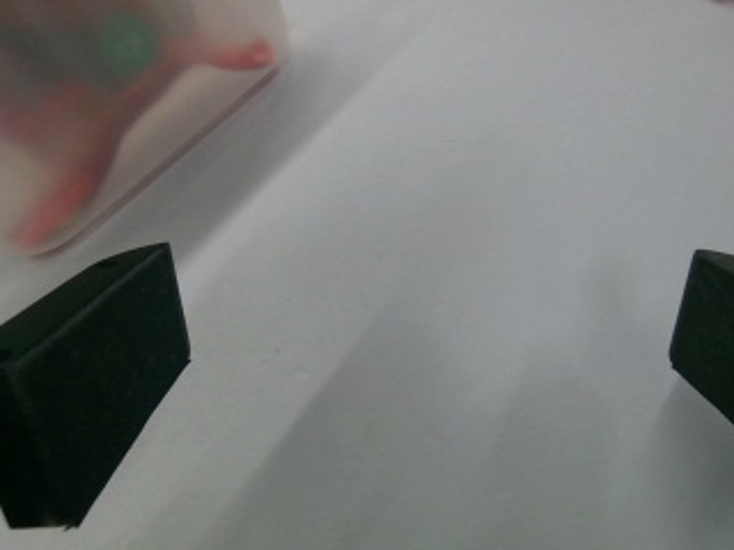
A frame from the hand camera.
deeper object, the surface at 686,420 vs the surface at 581,209: The surface at 581,209.
pixel of the bin: 56,113
